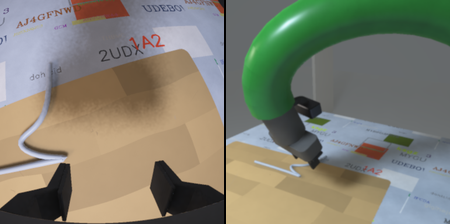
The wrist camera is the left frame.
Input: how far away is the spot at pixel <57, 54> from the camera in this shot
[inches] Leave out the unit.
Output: 6.8
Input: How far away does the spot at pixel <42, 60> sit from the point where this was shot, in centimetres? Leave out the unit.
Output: 16.9
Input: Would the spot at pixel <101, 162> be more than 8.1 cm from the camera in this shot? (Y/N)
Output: Y
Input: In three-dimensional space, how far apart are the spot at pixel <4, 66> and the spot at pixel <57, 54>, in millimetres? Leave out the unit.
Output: 71
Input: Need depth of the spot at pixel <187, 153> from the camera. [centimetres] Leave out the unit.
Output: 15.8
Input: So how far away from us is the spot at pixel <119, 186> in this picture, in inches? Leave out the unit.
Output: 5.7
